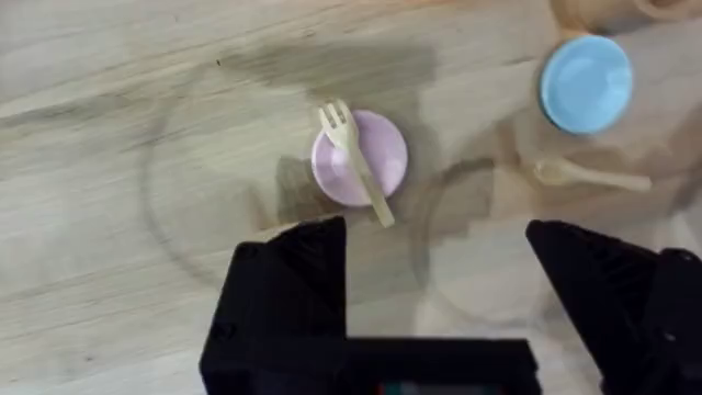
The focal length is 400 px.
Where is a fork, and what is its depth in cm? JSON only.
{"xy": [340, 126], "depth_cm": 31.5}
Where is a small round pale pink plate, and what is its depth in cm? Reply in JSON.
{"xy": [381, 142], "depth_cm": 33.1}
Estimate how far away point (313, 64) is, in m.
0.32
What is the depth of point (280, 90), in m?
0.32
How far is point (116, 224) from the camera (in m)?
0.33
